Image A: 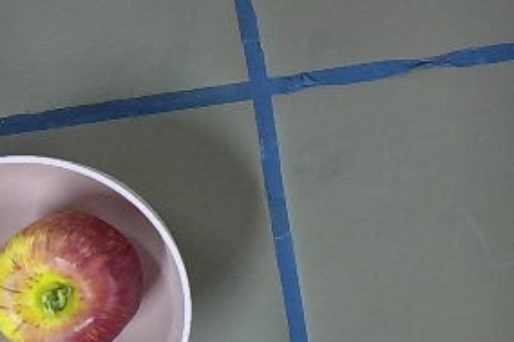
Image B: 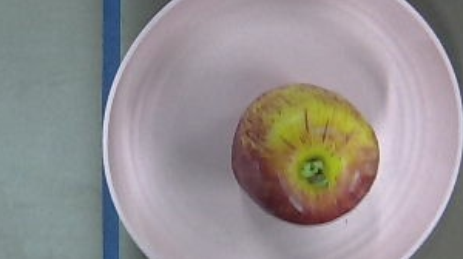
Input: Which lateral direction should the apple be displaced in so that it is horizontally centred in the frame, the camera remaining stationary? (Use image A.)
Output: right
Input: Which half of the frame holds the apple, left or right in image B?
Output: right
